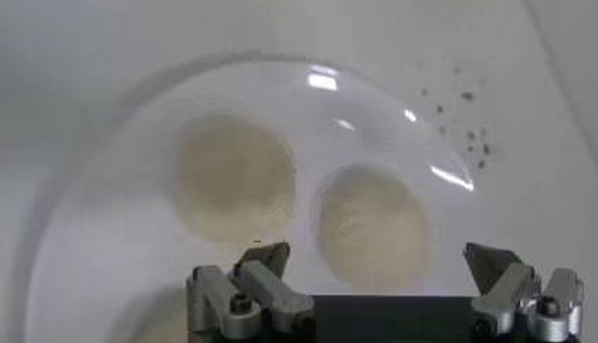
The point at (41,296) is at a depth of 269 mm.
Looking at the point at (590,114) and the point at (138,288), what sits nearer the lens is the point at (138,288).
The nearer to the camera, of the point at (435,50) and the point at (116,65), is the point at (116,65).
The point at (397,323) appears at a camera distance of 151 mm.
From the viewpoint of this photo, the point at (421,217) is 361 mm away.
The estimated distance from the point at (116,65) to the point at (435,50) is 265 mm.
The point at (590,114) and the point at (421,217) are 249 mm apart.
